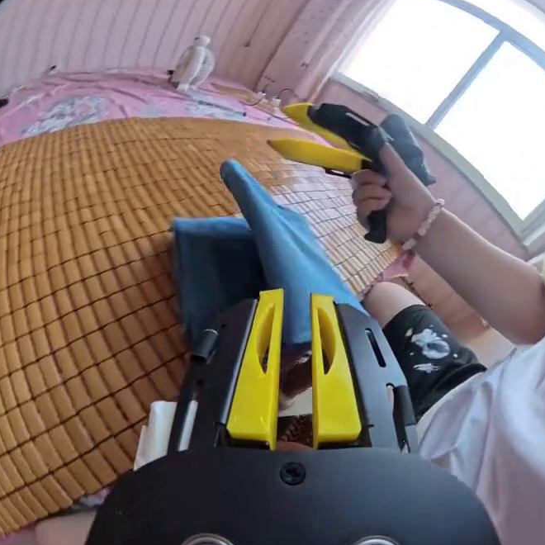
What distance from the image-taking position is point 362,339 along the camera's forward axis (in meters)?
0.085

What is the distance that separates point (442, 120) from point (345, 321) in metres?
1.898

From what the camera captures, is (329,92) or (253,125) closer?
(253,125)

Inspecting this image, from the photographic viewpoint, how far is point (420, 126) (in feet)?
4.079

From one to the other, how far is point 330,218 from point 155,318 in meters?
0.511

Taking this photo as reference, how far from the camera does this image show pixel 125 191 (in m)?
0.391

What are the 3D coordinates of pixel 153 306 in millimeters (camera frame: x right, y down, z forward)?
(-157, 42, 283)

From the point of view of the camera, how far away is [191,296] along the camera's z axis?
288mm

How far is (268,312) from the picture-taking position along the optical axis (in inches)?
4.18

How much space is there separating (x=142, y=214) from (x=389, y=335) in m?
0.482

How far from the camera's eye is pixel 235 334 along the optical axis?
91 mm

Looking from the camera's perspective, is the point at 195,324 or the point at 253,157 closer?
the point at 195,324

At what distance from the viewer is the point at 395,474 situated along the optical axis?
37 millimetres

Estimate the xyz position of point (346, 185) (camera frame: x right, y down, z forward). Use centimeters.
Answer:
(28.7, -35.4, 86.8)

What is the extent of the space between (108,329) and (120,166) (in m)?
0.378

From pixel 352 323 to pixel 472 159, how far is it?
1858 mm

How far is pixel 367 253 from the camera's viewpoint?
0.590m

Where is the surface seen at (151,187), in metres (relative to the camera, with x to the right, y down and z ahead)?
(-0.246, -0.171, 0.426)

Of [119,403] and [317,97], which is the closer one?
[119,403]

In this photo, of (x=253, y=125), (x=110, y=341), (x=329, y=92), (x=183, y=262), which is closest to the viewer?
(x=110, y=341)

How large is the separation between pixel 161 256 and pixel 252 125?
2.680 ft

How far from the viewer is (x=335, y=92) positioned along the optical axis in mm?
1477

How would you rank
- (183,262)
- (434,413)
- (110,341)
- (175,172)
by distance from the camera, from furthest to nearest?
(175,172)
(183,262)
(110,341)
(434,413)
